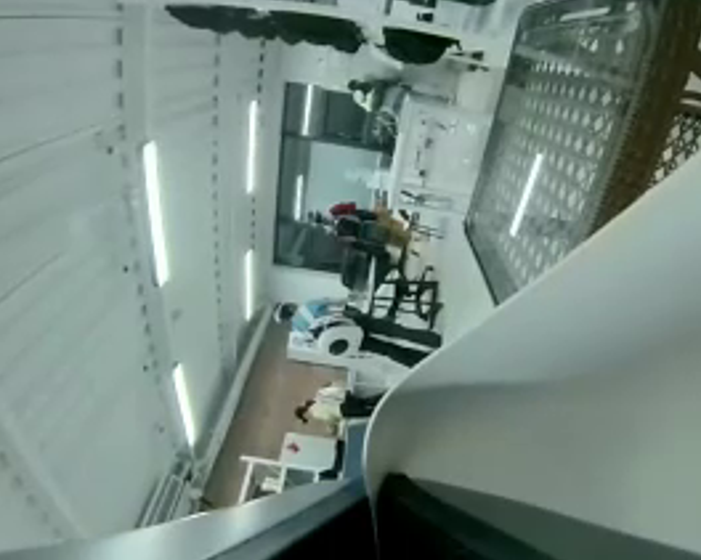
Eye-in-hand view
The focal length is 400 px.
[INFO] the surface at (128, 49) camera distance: 2.26 metres
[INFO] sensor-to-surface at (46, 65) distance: 1.70 metres
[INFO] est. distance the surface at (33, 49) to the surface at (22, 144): 0.48 metres
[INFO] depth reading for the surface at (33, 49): 1.57 metres
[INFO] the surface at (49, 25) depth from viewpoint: 1.62 metres
